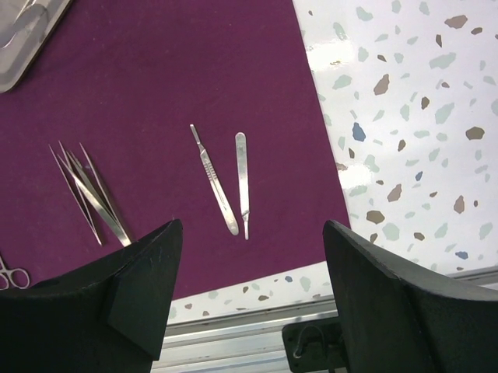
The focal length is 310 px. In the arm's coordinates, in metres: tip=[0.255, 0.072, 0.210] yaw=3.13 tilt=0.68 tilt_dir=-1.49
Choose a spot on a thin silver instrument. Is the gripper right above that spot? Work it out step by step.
Thin silver instrument: at (220, 196)
Where the gripper would land: (266, 172)
Error right in the picture ≈ -0.052 m
Error up in the picture ≈ -0.028 m
Picture right, in the arm's axes = (cos(yaw), sin(yaw)) = (cos(3.13), sin(3.13)) = (-1.000, 0.012)
Picture up, in the arm's axes = (-sin(yaw), cos(yaw)) = (-0.012, -1.000)
Move = error right · picture right + error up · picture up = -0.052 · (-1.000, 0.012) + (-0.028) · (-0.012, -1.000) = (0.052, 0.027) m
Goal = tip + move = (0.255, 0.072) + (0.052, 0.027) = (0.307, 0.099) m
Distance to move = √(0.052² + 0.027²) = 0.059 m
Lined up (within 0.02 m)? 0.059 ≥ 0.02, so no
